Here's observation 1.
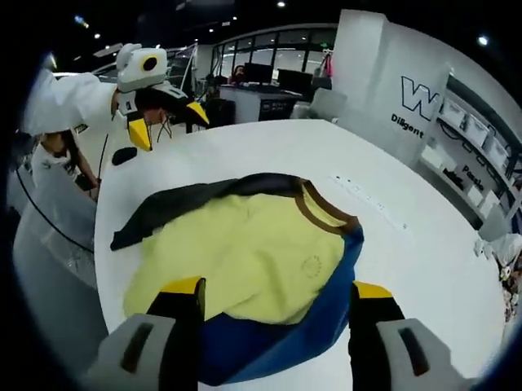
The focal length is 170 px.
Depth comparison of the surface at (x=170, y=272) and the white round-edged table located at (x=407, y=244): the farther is the white round-edged table located at (x=407, y=244).
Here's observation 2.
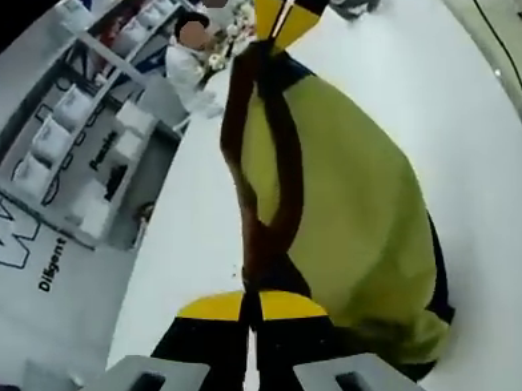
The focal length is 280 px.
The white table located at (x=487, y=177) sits 12.0 inches from the camera.
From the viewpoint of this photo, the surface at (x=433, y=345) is 8.6 inches away.
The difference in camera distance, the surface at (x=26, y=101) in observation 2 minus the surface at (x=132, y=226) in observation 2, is -34.0 inches.
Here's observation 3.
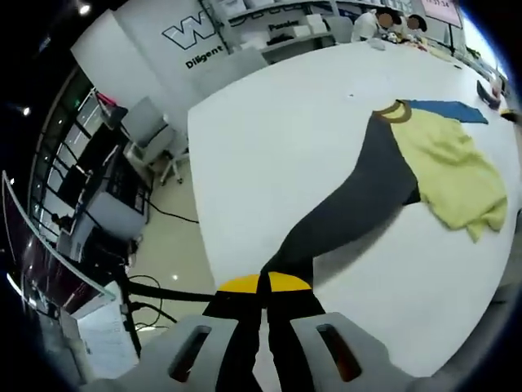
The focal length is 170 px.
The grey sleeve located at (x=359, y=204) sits 7.5 inches from the camera.
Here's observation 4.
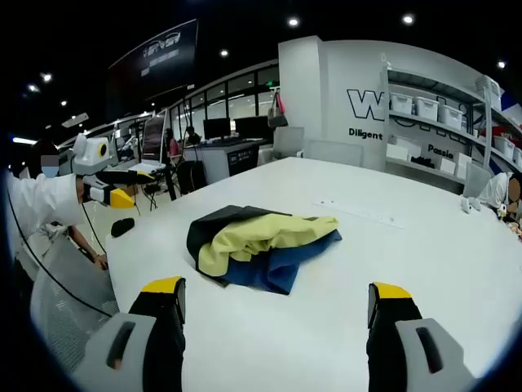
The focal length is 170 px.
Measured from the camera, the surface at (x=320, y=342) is 6.4 inches away.
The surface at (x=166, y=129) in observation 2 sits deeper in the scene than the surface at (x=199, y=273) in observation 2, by 83.5 inches.
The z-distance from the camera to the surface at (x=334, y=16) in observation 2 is 31.9 inches.
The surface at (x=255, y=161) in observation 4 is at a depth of 101.7 inches.
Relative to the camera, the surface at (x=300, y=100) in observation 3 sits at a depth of 17.0 inches.
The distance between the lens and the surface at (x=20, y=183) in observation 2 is 58.7 inches.
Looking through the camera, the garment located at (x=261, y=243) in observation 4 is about 11.4 inches away.
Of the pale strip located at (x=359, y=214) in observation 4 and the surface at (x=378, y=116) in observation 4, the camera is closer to the pale strip located at (x=359, y=214) in observation 4.
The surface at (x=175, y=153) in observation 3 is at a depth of 70.0 inches.
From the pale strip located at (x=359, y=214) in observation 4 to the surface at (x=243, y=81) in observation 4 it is 170.4 inches.
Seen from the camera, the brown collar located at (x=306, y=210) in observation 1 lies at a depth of 12.7 inches.
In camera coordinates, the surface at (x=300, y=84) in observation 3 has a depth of 19.3 inches.
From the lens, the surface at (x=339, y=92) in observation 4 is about 82.6 inches away.
